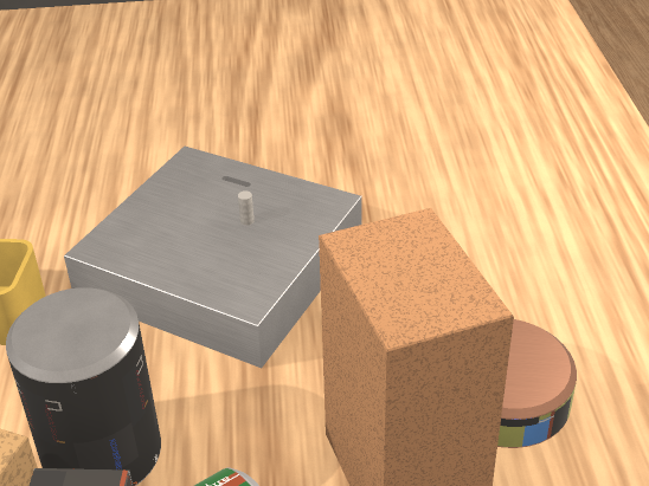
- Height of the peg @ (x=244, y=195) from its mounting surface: 0.024 m
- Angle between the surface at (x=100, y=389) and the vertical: 0°
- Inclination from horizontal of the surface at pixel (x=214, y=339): 90°
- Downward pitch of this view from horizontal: 39°
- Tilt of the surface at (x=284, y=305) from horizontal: 90°
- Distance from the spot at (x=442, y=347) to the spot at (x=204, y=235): 0.292 m
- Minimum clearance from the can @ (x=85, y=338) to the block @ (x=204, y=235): 0.070 m
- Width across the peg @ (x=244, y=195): 0.010 m
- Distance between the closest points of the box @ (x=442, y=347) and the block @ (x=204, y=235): 0.071 m
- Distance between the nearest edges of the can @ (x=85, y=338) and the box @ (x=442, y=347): 0.103 m
